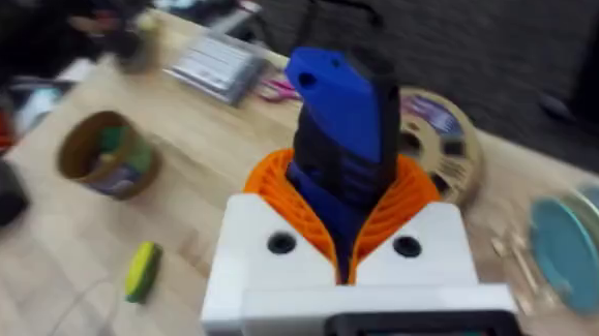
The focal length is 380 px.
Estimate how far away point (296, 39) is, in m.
2.14
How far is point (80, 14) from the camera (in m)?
2.15
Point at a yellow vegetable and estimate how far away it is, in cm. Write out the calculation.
Pixel: (142, 272)
Opposite edges: (129, 267), (156, 277)
Size in pixels = √((156 − 129)² + (277 − 267)²) = 29 px
Physical size ≈ 4.3 cm
Distance = focal length × physical size ÷ size in pixels = 380 × 4.3 ÷ 29 = 56.3 cm
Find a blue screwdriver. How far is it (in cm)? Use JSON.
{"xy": [338, 109], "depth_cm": 16.4}
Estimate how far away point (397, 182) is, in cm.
17.2
